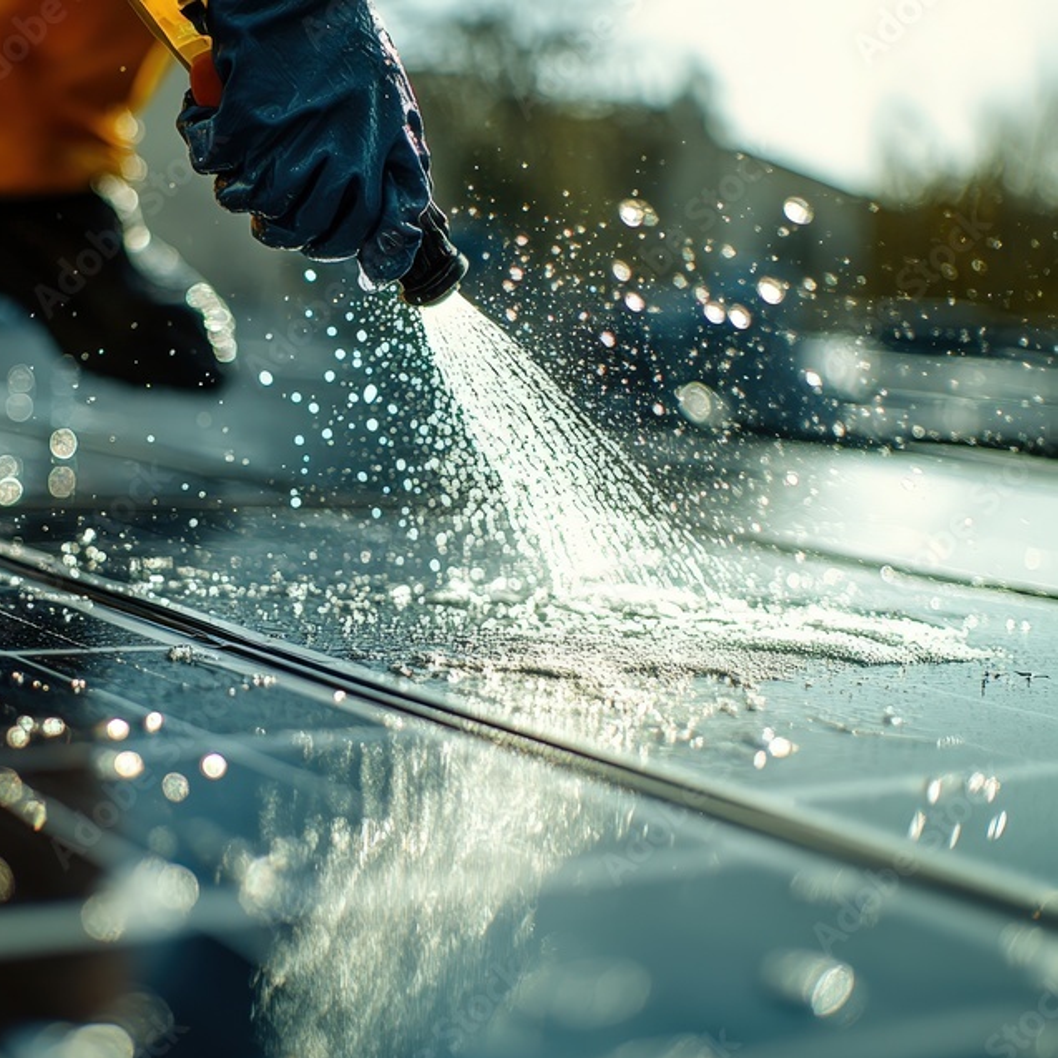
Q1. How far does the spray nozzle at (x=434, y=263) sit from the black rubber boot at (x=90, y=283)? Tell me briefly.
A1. 0.79 m or so.

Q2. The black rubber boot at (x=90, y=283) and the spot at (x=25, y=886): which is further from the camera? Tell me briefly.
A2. I think the black rubber boot at (x=90, y=283).

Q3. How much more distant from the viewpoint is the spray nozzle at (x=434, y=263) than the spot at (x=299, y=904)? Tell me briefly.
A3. Around 0.37 m, I think.

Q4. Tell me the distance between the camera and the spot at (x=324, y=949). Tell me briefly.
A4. It's about 1.04 m away.

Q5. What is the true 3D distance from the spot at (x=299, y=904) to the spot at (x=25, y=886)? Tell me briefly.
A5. I get 0.11 m.

